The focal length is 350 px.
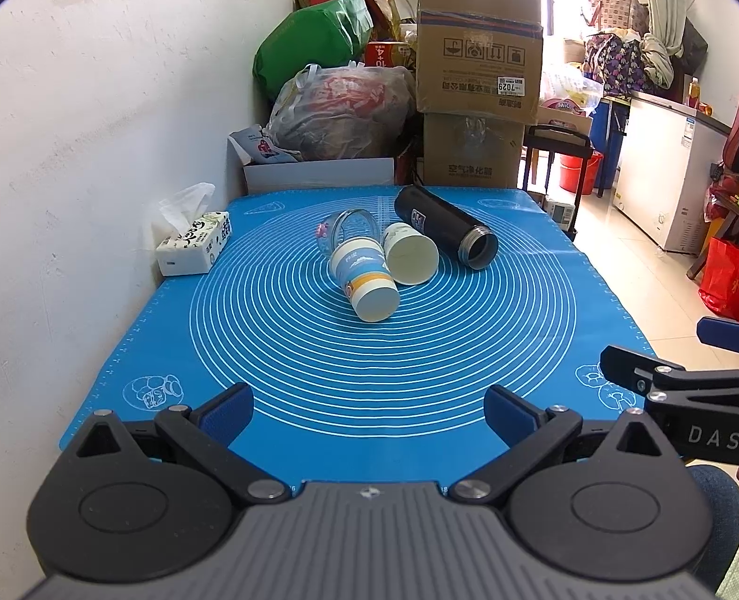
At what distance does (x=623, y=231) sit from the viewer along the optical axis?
1.618 metres

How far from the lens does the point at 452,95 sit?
2.009ft

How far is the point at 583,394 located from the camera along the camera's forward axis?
0.953 feet

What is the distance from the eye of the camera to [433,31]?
53.0 centimetres

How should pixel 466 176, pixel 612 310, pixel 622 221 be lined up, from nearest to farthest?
pixel 612 310 < pixel 466 176 < pixel 622 221

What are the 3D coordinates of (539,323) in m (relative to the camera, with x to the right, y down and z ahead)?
(0.200, 0.027, 0.379)

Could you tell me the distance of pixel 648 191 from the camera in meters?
1.517

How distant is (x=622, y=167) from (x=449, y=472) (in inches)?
97.24

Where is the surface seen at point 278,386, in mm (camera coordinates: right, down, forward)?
(-89, 84, 324)

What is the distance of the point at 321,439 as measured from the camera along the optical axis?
0.278 meters

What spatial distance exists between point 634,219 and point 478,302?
80.10 inches

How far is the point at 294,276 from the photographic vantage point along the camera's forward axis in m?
0.477

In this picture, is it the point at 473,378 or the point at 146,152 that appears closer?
the point at 473,378

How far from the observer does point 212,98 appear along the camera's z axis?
610mm

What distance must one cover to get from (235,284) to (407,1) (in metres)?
1.845

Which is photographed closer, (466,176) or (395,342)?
(395,342)

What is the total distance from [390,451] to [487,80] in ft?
2.240

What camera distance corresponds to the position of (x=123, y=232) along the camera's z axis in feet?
1.333

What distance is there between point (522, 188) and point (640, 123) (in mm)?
1630

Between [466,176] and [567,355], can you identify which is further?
[466,176]

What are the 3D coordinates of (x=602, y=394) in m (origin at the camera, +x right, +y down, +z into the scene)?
(0.233, 0.095, 0.286)

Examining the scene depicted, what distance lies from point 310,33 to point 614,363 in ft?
3.066

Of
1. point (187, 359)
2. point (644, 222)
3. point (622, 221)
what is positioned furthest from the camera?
point (622, 221)
